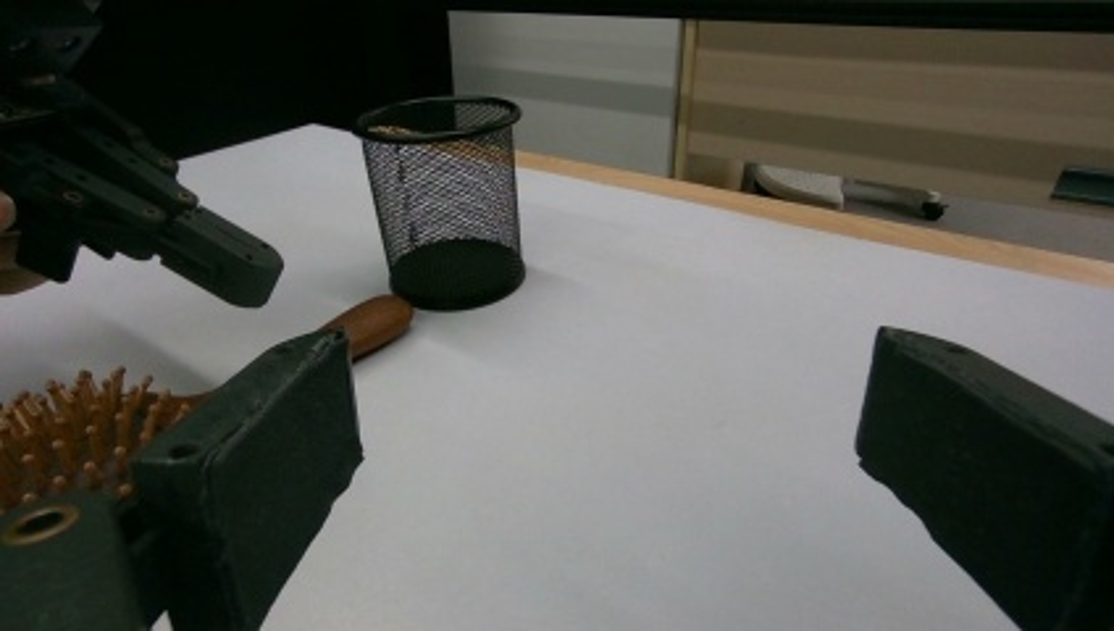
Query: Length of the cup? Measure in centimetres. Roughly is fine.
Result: 13 centimeters
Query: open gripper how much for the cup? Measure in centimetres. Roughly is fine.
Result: 7 centimeters
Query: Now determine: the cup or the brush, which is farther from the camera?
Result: The cup
